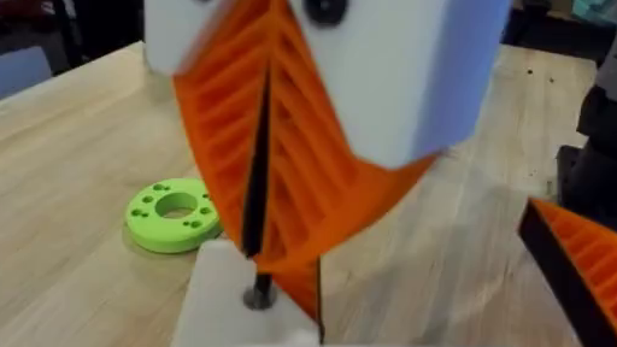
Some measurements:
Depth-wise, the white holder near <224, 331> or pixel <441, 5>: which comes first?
Pixel <441, 5> is closer.
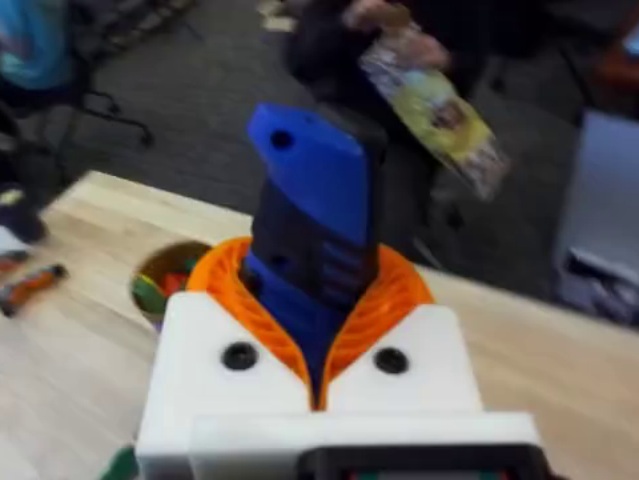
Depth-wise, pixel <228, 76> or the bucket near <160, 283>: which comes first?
The bucket near <160, 283> is closer.
